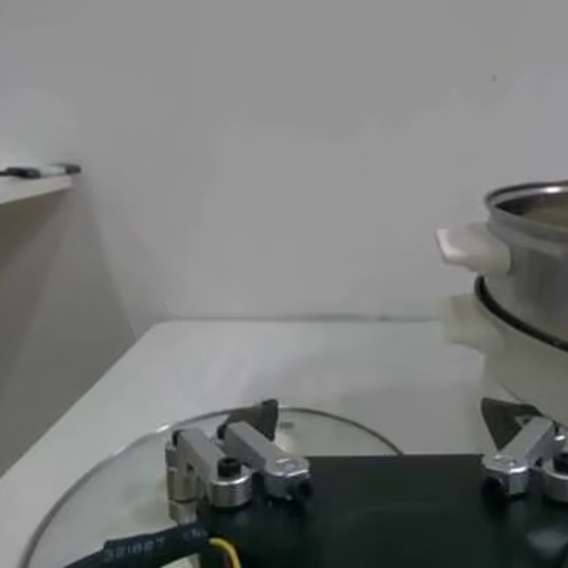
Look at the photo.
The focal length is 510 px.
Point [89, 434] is 0 centimeters above the table.
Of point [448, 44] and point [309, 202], point [309, 202] is lower.
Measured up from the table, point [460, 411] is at 0 centimeters.
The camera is 29 centimeters above the table.
